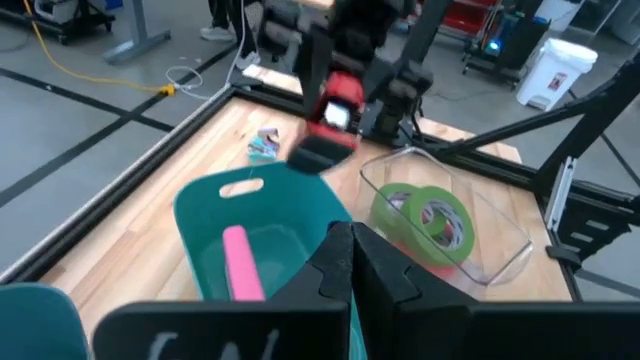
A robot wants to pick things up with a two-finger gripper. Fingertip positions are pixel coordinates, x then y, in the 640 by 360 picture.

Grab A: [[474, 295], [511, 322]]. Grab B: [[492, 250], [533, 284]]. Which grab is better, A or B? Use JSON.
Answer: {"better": "B", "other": "misses"}

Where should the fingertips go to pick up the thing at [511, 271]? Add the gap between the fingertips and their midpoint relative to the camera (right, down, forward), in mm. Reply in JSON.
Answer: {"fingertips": [[495, 260], [519, 281]], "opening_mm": 37, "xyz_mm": [250, 119, 436]}

